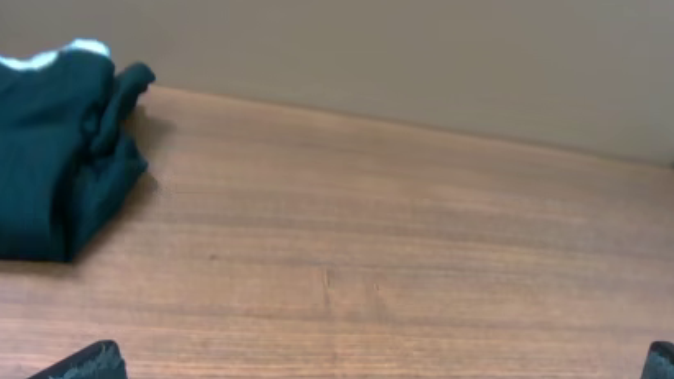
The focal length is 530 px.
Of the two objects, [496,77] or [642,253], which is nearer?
[642,253]

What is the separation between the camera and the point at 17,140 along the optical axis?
1.230ft

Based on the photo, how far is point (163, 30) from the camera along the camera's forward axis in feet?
1.850

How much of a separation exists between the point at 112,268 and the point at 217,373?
0.345 feet

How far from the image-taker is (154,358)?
0.300 metres

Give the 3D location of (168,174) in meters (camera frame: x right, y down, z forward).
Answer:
(-0.138, -0.012, 0.455)

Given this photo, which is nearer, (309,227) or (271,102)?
(309,227)

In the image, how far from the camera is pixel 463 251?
44.4 centimetres

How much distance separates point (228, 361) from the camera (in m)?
0.308

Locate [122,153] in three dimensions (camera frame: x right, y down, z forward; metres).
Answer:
(-0.158, -0.027, 0.411)

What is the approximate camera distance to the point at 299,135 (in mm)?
564

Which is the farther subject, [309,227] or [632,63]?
[632,63]

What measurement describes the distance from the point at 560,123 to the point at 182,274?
521 millimetres

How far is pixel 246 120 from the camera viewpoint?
0.568 meters

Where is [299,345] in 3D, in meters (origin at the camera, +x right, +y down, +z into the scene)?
(-0.022, 0.094, 0.327)

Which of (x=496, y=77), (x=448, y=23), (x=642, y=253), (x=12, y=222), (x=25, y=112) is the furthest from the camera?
(x=496, y=77)

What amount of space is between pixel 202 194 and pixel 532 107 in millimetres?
428

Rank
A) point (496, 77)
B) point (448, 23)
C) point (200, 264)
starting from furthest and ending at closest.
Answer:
1. point (496, 77)
2. point (448, 23)
3. point (200, 264)

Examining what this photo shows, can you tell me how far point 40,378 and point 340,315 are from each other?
0.926 feet

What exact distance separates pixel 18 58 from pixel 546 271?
55.8cm

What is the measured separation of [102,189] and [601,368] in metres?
0.365

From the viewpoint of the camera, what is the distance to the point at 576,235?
509 millimetres

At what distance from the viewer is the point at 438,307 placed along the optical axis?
1.246ft
